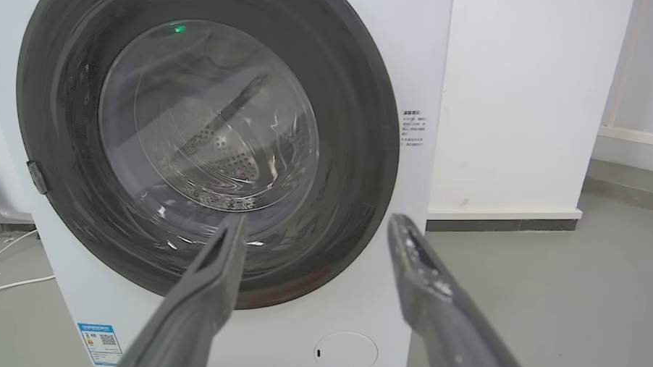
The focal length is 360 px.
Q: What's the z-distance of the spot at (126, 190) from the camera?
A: 508 mm
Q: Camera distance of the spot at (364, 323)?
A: 606 mm
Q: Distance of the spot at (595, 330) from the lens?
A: 795 mm
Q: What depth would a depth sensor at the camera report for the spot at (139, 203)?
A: 516 mm
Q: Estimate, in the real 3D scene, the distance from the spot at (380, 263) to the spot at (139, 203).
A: 377 mm
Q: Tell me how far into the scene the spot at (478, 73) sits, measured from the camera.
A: 988 mm
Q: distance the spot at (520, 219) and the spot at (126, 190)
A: 1138 mm
